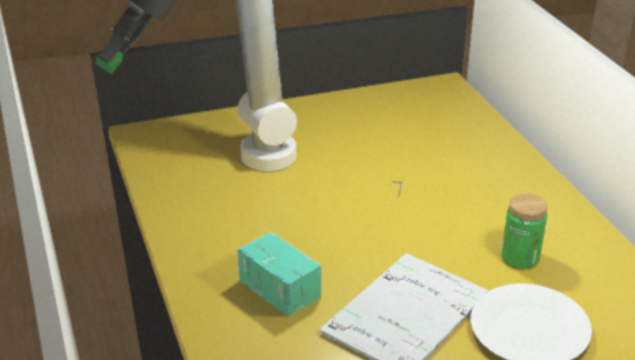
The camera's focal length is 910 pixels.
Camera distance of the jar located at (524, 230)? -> 152 cm
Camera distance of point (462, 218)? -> 170 cm
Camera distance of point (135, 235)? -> 215 cm
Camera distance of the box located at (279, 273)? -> 146 cm
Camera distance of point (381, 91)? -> 212 cm
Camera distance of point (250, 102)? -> 179 cm
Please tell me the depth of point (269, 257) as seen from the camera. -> 149 cm
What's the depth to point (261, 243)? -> 152 cm
